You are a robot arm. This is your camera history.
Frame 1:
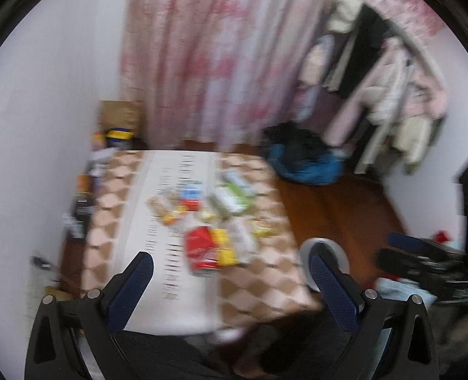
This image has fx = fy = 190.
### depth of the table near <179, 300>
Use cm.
35.3 centimeters

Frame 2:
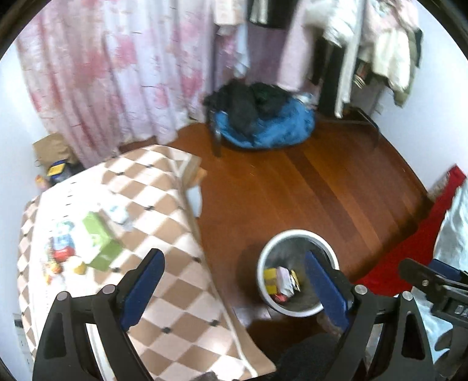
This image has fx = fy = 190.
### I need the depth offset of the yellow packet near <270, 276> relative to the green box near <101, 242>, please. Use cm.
35.7 centimeters

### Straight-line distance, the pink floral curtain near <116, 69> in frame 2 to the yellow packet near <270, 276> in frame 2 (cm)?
113.9 centimeters

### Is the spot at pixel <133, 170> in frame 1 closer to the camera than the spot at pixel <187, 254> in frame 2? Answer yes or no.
no

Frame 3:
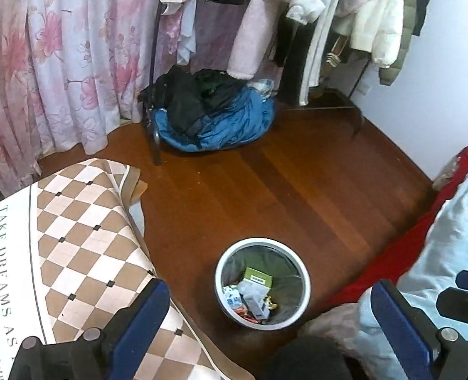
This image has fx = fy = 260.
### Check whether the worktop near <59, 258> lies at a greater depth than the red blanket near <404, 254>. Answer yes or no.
no

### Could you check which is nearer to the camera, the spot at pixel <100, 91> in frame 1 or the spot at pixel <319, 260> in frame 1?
the spot at pixel <319, 260> in frame 1

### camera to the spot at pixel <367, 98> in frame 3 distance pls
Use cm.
159.9 centimeters

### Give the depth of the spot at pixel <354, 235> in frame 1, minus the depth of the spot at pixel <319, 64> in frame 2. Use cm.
21.8 centimeters

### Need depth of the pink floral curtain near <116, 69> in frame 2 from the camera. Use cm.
64.4 centimeters

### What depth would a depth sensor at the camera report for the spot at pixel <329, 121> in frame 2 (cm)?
119.7 centimeters

